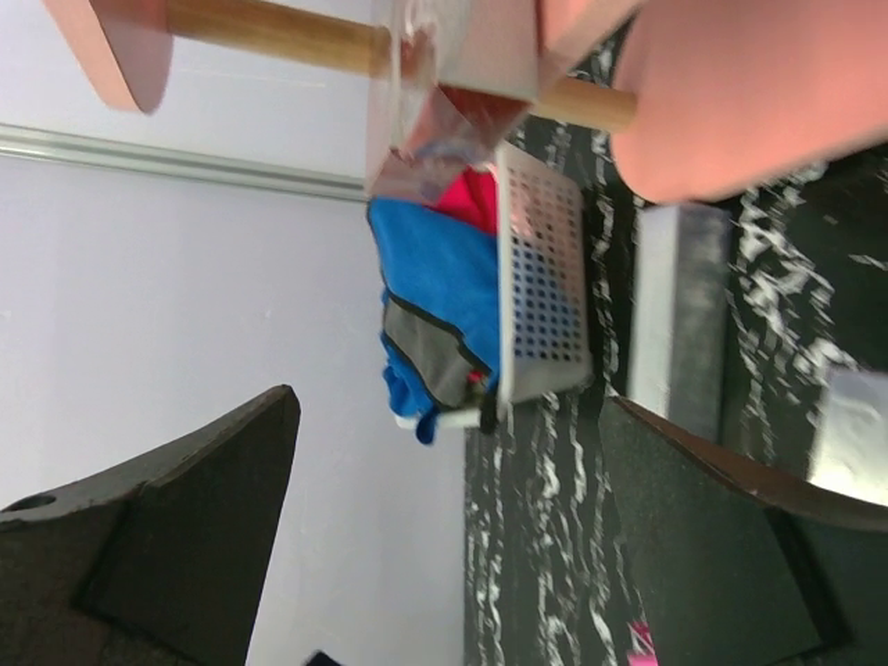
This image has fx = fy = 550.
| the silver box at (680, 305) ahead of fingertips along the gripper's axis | 154 mm |
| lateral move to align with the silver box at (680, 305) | 148 mm to the right |
